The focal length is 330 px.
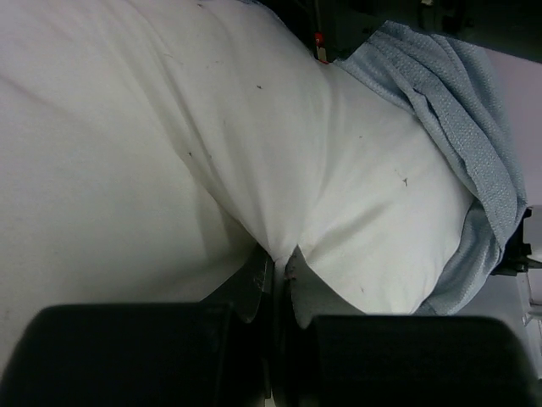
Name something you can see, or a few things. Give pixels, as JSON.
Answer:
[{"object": "pillowcase", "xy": [456, 110]}, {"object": "white pillow", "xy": [339, 195]}]

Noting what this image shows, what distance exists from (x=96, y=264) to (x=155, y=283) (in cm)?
2.3

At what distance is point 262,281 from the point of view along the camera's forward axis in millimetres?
96

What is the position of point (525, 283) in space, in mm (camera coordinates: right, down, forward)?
(535, 170, 700)

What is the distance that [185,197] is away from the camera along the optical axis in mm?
136

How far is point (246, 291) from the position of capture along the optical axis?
0.288 feet

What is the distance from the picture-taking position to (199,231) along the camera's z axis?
13.9cm

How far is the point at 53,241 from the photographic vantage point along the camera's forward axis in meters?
0.114

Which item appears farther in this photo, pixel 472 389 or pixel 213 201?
pixel 213 201

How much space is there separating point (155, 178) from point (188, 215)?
0.020 meters

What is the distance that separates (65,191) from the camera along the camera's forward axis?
0.117 m

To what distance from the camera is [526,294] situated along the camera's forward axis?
698 millimetres

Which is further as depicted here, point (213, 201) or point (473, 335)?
point (213, 201)

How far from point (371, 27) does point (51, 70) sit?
15.3 centimetres

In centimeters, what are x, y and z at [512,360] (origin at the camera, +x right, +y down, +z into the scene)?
(2.3, 1.5, 3.1)

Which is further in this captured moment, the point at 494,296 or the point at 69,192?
the point at 494,296

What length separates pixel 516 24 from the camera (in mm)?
121
